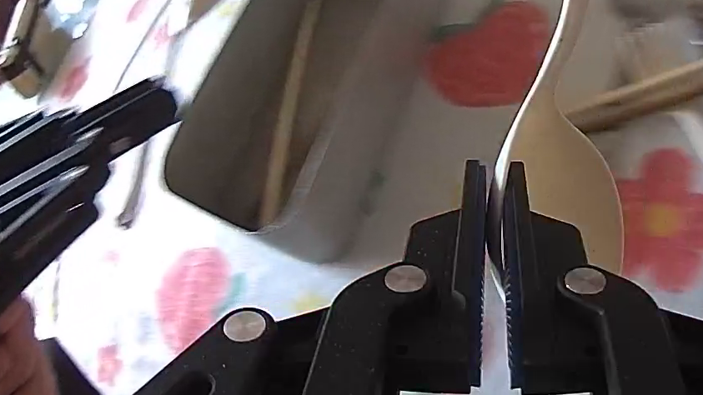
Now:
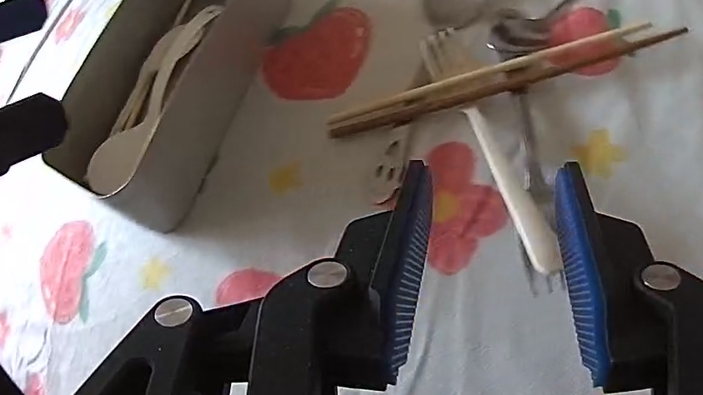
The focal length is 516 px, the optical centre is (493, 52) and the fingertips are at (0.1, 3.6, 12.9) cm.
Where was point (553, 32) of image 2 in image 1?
out of view
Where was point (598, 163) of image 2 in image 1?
out of view
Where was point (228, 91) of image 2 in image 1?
[383, 99]
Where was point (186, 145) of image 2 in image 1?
[344, 162]
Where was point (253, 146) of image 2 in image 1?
[425, 160]
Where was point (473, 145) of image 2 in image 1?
[687, 151]
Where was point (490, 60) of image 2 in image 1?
[693, 57]
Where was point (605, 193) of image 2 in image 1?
out of view
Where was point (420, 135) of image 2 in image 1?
[630, 142]
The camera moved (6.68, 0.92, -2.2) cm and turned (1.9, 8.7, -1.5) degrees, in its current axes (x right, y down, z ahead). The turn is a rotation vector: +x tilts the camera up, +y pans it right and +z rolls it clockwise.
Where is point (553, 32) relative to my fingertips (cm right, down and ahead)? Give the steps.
In image 1: out of view, so can't triangulate
Estimated depth ≈ 30.1 cm
Right of the camera = (x - centre x) · depth / focal length = (553 - 493) · 30.1 / 516 = 3.5 cm
Down from the camera = (y - centre y) · depth / focal length = (32 - 52) · 30.1 / 516 = -1.2 cm
From the fingertips = (right, down, depth) - fingertips = (3.5, -1.2, 30.1) - (0.1, 3.6, 12.9) = (3.4, -4.8, 17.2) cm
Between the fingers? no
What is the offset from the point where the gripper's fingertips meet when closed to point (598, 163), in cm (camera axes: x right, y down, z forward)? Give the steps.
In image 1: out of view, so can't triangulate
Estimated depth ≈ 24.7 cm
Right of the camera ≈ 5.2 cm
Down from the camera ≈ 5.5 cm
From the fingertips = (right, down, depth) - fingertips = (5.2, 5.5, 24.7) - (0.1, 3.6, 12.9) = (5.1, 1.9, 11.8) cm
Between the fingers? no
